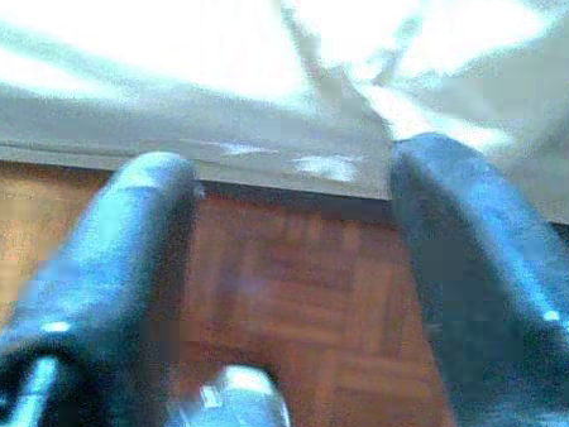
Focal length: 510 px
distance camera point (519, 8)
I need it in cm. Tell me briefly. Maybe 18.7 centimetres.
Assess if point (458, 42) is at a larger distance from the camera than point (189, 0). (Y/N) N
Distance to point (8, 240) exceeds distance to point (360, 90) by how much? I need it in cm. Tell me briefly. Looks like 44.1 centimetres.
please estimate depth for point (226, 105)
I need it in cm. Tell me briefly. 29.2 centimetres from the camera.
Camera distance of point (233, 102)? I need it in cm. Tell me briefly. It's roughly 28.9 centimetres from the lens.
